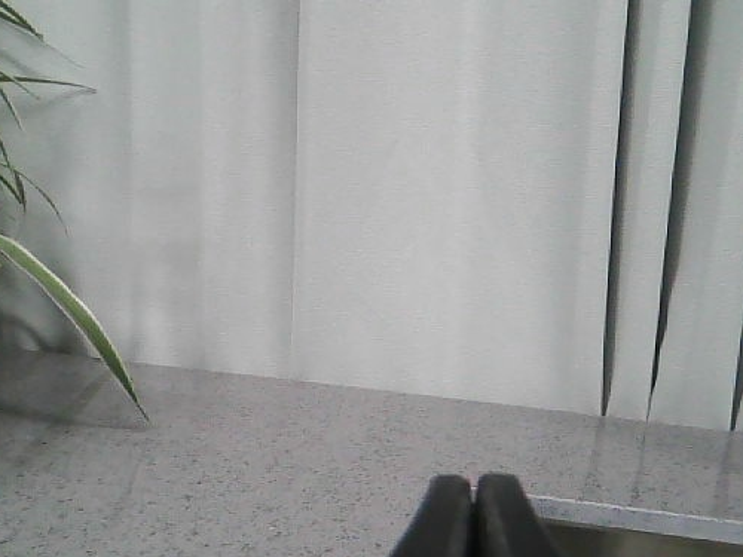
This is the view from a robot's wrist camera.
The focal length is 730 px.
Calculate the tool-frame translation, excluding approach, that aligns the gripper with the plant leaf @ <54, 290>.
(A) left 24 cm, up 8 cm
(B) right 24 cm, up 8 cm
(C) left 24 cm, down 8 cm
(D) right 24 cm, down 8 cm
C
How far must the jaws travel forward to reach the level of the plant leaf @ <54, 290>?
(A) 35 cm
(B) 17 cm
A
